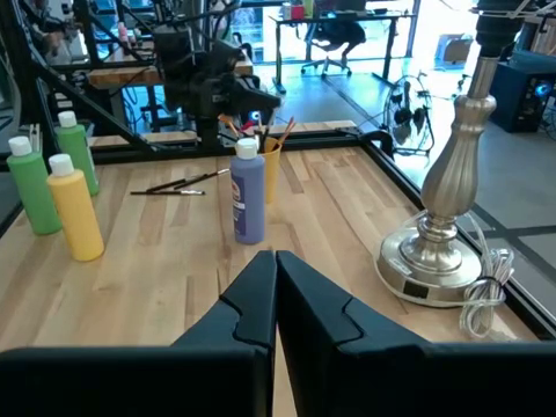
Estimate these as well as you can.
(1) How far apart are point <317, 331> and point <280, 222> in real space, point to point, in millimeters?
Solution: 576 millimeters
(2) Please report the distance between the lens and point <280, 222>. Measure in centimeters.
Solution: 64.3 centimeters
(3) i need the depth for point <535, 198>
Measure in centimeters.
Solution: 236.7 centimeters
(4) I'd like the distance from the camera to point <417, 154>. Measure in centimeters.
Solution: 277.3 centimeters
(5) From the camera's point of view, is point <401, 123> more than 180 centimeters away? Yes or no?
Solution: yes
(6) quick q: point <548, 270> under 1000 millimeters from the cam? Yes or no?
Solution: no
